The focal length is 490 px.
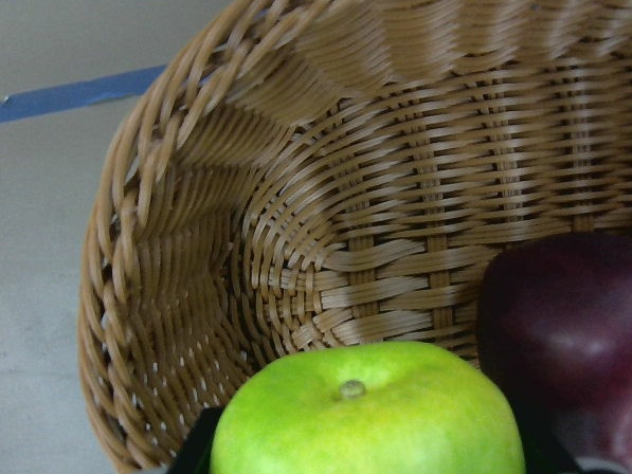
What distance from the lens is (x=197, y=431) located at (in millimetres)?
129

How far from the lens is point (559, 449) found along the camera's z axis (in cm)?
11.4

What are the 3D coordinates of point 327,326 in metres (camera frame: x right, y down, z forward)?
(0.005, 0.039, 0.216)

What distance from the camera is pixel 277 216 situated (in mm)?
206

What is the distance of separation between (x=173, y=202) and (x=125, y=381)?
0.191ft

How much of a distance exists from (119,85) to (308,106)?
0.257 feet

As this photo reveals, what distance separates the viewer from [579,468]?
0.106m

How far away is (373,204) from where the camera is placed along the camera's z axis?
0.206 meters

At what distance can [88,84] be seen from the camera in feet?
0.654

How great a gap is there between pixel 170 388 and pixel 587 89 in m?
0.201

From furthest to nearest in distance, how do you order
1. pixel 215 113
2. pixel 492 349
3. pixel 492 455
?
pixel 492 349, pixel 215 113, pixel 492 455

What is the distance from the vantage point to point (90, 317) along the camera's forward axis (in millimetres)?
148

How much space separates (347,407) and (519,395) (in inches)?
3.06

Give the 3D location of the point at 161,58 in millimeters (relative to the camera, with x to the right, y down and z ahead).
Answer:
(-62, -71, 198)

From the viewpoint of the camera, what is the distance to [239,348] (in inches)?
8.51

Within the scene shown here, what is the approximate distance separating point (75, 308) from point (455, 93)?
0.185 m

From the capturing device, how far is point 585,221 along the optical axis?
21.1cm

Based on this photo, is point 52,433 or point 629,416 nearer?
point 629,416

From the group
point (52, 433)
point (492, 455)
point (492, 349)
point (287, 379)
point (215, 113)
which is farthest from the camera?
point (52, 433)

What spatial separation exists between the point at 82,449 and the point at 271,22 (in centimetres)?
20.5

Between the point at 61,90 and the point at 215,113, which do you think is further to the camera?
the point at 61,90

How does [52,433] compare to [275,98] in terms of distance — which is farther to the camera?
[52,433]

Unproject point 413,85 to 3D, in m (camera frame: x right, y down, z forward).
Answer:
(0.039, -0.061, 0.197)
